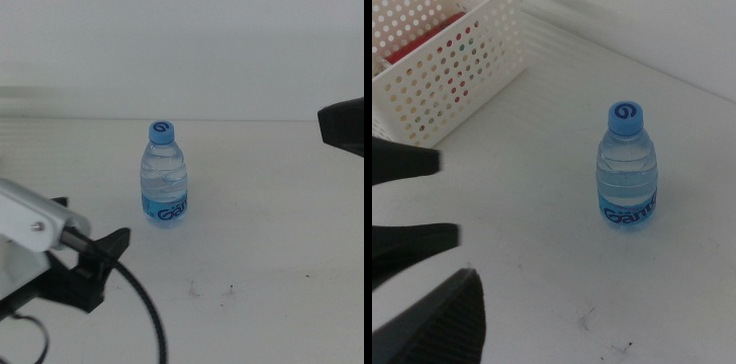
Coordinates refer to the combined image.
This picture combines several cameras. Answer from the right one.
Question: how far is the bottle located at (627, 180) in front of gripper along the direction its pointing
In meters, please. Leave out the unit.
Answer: 0.323

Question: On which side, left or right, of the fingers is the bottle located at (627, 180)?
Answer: right

